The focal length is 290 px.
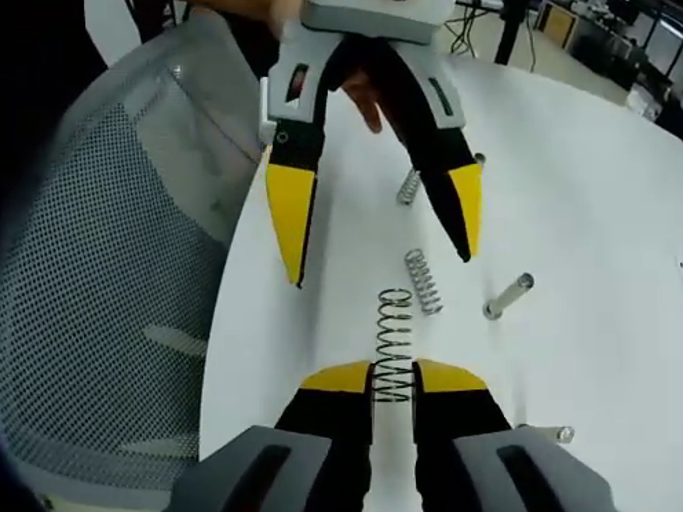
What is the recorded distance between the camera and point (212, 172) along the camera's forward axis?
0.879 feet

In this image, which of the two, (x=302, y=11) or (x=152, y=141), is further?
(x=152, y=141)

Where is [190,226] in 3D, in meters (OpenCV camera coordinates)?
(-0.140, -0.025, 0.243)

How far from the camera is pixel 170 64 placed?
0.202m

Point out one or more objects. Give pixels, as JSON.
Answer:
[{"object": "mesh chair", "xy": [109, 255]}, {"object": "held spring", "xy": [394, 337]}]

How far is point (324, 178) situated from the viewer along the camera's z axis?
11.09 inches

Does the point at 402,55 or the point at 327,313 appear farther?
the point at 327,313

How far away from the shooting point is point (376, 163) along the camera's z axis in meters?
0.291

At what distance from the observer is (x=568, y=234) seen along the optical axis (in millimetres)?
240

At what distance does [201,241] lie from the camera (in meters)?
0.252

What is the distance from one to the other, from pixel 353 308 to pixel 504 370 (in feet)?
0.409

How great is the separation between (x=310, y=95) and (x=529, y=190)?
0.888ft

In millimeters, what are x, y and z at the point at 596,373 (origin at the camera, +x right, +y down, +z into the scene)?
(215, 110, 166)

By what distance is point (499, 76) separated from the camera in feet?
1.402

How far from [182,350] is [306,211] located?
18.2cm

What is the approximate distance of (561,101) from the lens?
39.6cm

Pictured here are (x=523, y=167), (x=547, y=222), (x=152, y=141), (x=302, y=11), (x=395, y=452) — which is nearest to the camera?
(x=302, y=11)

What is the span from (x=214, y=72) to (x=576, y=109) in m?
0.627
